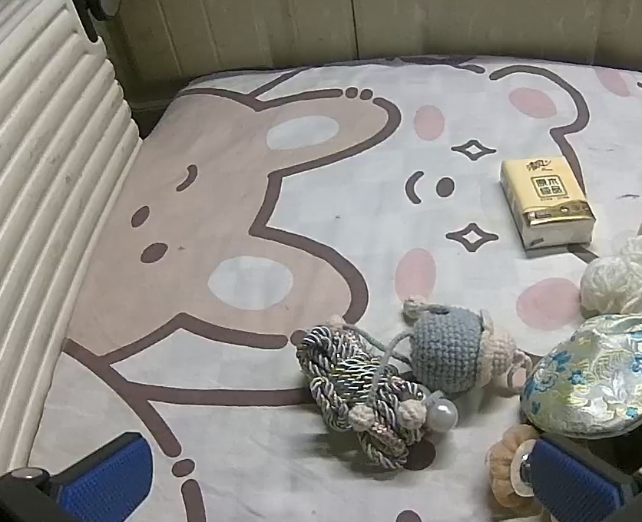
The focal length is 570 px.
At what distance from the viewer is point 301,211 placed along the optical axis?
465 mm

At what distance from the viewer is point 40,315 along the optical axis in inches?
15.94

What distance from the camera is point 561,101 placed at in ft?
1.707

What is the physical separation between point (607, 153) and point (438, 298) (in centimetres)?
22.9

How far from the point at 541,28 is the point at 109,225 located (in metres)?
0.480

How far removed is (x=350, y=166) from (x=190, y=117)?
0.196m

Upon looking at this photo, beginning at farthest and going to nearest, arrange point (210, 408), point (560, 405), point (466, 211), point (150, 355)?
1. point (466, 211)
2. point (150, 355)
3. point (210, 408)
4. point (560, 405)

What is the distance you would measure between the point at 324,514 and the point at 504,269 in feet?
0.694

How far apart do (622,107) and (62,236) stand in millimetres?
533

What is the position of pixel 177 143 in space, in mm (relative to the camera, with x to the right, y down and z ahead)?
(-142, -117, 554)

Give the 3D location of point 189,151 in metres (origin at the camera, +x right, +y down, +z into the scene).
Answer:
(-0.127, -0.106, 0.542)

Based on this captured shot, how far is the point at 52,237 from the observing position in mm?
426

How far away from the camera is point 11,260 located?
375 mm

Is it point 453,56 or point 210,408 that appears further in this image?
point 453,56

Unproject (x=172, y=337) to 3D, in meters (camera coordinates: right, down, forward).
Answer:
(-0.107, 0.054, 0.406)

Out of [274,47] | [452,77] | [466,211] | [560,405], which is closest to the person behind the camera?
[560,405]

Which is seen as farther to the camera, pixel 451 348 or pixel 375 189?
pixel 375 189

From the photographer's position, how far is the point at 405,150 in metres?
0.497

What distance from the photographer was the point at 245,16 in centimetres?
58.8

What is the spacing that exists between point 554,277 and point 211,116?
36.9 cm

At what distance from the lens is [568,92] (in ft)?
1.729

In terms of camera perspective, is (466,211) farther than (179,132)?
No

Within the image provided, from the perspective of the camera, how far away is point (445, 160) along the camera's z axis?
48.4cm
